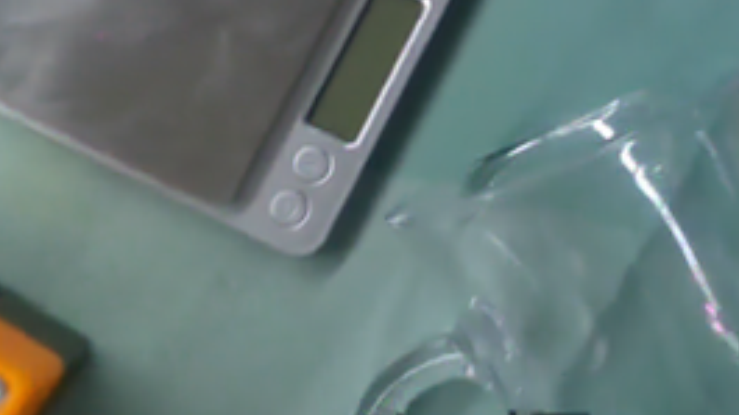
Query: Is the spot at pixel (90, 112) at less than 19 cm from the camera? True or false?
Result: False
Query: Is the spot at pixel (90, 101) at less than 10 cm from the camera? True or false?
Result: False
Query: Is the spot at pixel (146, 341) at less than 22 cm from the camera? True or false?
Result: False
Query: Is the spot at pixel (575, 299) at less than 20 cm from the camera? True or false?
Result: False
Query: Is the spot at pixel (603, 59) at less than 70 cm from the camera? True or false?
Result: True
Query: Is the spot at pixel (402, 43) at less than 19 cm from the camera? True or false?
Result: False
